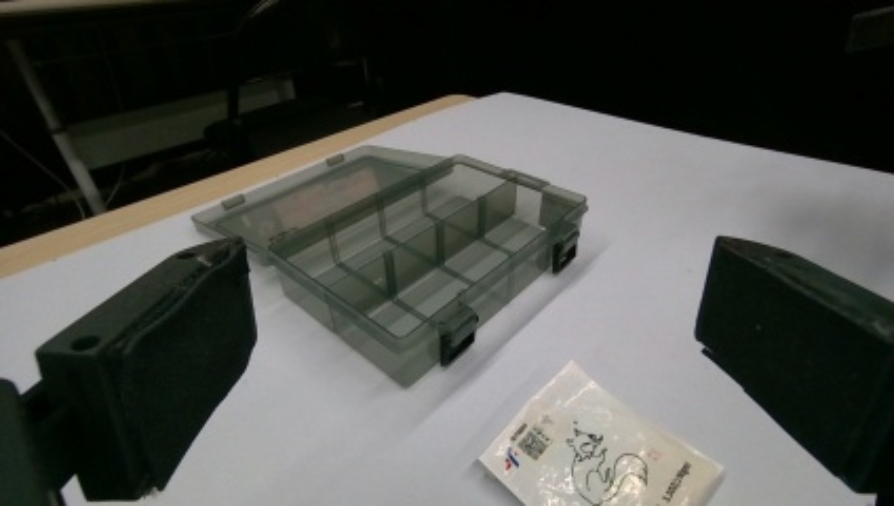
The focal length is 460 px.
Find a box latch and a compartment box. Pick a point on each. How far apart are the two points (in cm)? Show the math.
Box latch: pixel (458, 327), depth ≈ 25.2 cm
Compartment box: pixel (361, 239), depth ≈ 35.9 cm
Offset across the image ≈ 9.0 cm
Depth offset = 35.9 - 25.2 = 10.7 cm
Straight-line distance = √(offset across the image² + depth offset²) = √(9.0² + 10.7²) = 14.0 cm
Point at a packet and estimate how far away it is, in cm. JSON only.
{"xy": [578, 454], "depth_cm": 21.8}
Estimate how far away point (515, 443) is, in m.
0.220
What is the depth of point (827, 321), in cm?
6.6
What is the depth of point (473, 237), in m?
0.363
